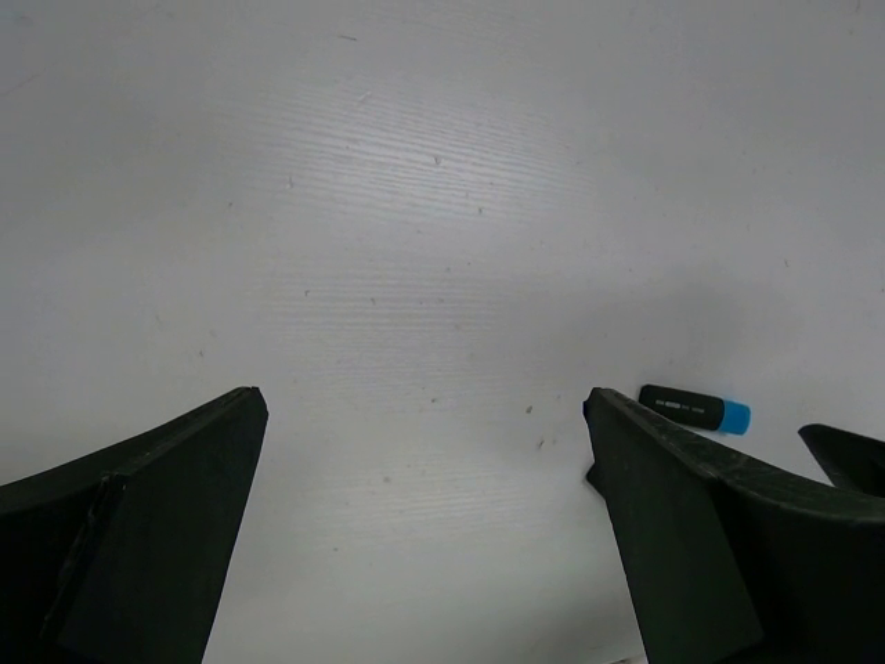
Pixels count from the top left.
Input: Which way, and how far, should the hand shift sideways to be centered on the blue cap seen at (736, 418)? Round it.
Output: I'd say 24 cm to the right.
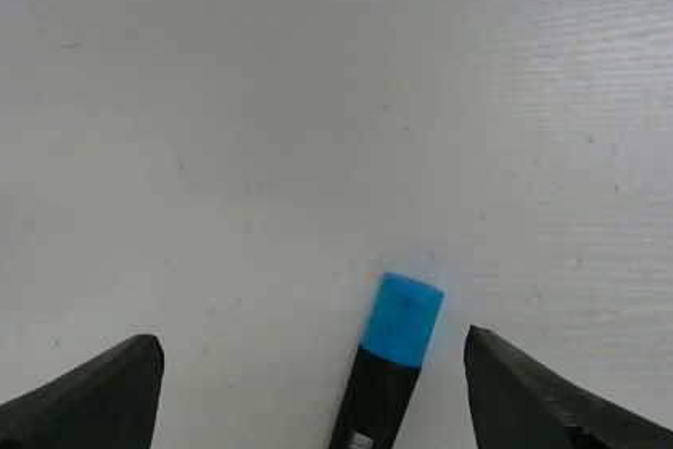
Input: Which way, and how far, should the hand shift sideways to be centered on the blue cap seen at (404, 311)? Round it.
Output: I'd say 3 cm to the right.
